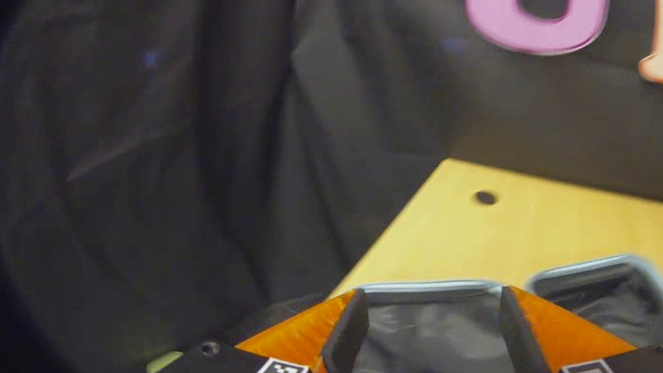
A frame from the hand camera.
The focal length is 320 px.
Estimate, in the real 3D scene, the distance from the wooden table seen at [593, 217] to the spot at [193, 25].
916 millimetres

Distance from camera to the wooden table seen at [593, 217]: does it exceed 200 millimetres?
Yes

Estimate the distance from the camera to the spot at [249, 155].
717 millimetres

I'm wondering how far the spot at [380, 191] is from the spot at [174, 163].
583 millimetres

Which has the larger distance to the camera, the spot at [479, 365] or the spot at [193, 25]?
The spot at [193, 25]

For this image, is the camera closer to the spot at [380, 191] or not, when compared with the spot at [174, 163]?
No

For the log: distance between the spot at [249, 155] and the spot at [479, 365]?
647 millimetres

